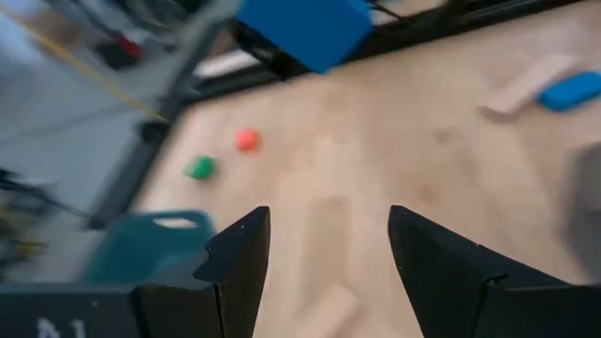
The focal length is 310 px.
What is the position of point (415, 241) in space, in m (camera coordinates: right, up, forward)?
(0.032, -0.020, 0.087)

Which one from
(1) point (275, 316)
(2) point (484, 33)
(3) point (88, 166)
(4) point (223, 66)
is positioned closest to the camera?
(1) point (275, 316)

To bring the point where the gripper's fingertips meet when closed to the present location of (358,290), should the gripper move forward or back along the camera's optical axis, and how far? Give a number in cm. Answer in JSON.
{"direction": "forward", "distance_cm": 17.4}

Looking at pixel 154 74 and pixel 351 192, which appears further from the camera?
pixel 154 74

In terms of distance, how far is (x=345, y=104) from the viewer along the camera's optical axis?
1.544 feet

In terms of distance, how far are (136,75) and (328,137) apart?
3931 mm

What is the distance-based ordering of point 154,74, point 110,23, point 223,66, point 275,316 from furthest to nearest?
point 110,23
point 154,74
point 223,66
point 275,316

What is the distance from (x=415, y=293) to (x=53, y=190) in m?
3.34

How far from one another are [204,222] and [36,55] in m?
5.71

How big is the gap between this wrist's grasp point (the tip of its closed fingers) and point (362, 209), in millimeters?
237

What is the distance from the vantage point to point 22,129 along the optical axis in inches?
144.38

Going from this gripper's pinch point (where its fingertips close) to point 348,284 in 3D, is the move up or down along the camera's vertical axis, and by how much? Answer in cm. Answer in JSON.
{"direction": "down", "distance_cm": 8.8}

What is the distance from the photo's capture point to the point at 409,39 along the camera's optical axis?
49.6 cm

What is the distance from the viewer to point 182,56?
3.46 metres

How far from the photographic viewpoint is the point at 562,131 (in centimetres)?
31.3

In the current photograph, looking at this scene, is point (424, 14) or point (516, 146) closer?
point (516, 146)

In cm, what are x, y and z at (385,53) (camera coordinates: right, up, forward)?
(14.1, 20.3, 51.9)

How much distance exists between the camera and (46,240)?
7.151 feet

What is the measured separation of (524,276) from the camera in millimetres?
59

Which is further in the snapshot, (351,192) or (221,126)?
(221,126)

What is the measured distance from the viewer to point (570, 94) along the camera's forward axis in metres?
0.32

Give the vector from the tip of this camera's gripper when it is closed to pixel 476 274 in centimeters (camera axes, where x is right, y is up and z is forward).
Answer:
(2.5, -0.2, -4.8)

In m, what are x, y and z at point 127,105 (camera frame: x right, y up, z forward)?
(-1.847, 0.702, 3.172)

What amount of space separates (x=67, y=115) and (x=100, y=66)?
102.9cm

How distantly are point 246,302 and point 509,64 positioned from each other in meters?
0.47

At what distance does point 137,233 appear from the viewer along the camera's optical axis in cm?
35.4

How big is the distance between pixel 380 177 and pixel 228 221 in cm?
20.2
